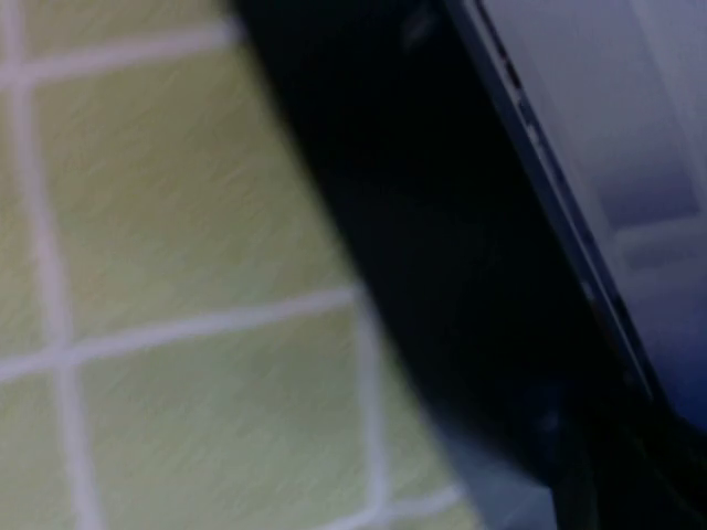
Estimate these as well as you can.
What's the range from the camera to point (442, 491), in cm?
About 15.2 cm
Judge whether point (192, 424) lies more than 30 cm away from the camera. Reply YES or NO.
NO
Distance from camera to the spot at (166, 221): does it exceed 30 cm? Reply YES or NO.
NO
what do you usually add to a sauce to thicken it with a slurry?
cornstarch mixed with cold water
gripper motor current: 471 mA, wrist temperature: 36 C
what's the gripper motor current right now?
471 mA
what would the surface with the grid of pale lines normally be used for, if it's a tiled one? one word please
covering
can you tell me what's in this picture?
it's a dim, blurry close-up of a yellowish surface with a grid of pale lines, next to a wide black band and a greyish-blue, see-through-looking panel on the right.
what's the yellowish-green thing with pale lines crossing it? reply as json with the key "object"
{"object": "tile-patterned surface"}
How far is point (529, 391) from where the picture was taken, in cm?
About 14.3 cm
